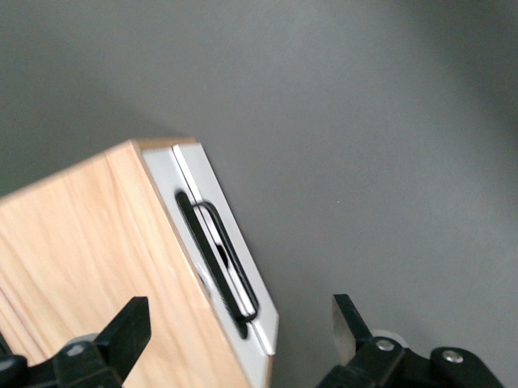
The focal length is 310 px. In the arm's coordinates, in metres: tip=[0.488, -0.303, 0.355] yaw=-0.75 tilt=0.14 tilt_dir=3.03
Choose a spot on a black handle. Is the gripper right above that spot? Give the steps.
Black handle: pixel (186, 206)
Spot straight below the gripper: (279, 197)
Offset right in the picture ≈ -0.101 m
Offset up in the picture ≈ 0.018 m, ignoring height (the point only appears below the landing spot because of the viewpoint)
Picture right, in the arm's axes = (cos(yaw), sin(yaw)) = (cos(-0.75), sin(-0.75)) = (0.732, -0.682)
Picture up, in the arm's axes = (-sin(yaw), cos(yaw)) = (0.682, 0.732)
Move = offset right × picture right + offset up × picture up = -0.101 × (0.732, -0.682) + 0.018 × (0.682, 0.732) = (-0.062, 0.082) m
Target = tip + move = (0.488, -0.303) + (-0.062, 0.082) = (0.426, -0.221) m
Length of the move = √((-0.062)² + 0.082²) = 0.103 m
Lined up (within 0.02 m)? 0.103 ≥ 0.02, so no
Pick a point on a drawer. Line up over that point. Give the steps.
Drawer: pixel (180, 169)
Spot straight below the gripper: (279, 197)
Offset right in the picture ≈ -0.123 m
Offset up in the picture ≈ 0.059 m
Picture right, in the arm's axes = (cos(yaw), sin(yaw)) = (cos(-0.75), sin(-0.75)) = (0.732, -0.682)
Picture up, in the arm's axes = (-sin(yaw), cos(yaw)) = (0.682, 0.732)
Move = offset right × picture right + offset up × picture up = -0.123 × (0.732, -0.682) + 0.059 × (0.682, 0.732) = (-0.050, 0.127) m
Target = tip + move = (0.488, -0.303) + (-0.050, 0.127) = (0.438, -0.176) m
Length of the move = √((-0.050)² + 0.127²) = 0.136 m
Lined up to begin with (within 0.02 m)? 0.136 ≥ 0.02, so no
